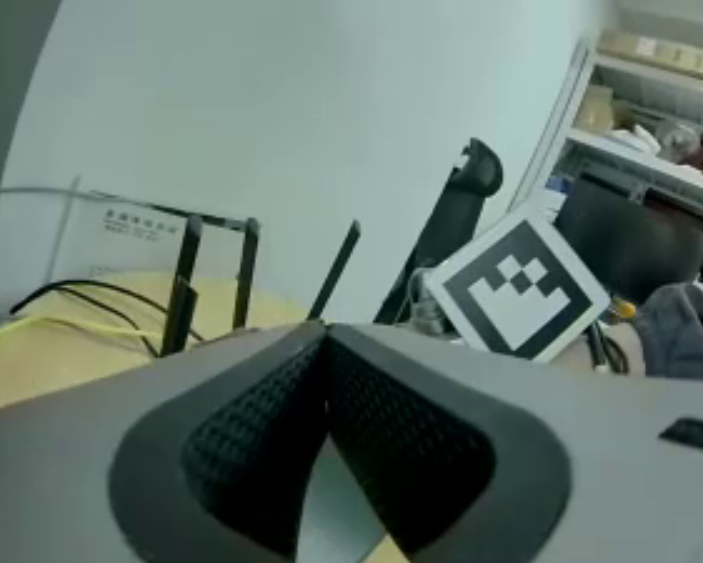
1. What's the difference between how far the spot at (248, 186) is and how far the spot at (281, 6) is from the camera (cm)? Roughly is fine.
17 cm behind.
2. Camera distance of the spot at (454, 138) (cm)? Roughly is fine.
About 89 cm.
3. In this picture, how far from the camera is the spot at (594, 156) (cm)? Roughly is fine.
It's roughly 202 cm from the lens.
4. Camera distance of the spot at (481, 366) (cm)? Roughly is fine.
About 9 cm from the camera.
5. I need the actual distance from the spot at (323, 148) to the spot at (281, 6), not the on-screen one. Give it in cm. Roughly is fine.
It's about 27 cm.
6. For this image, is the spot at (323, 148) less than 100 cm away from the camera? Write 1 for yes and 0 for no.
1
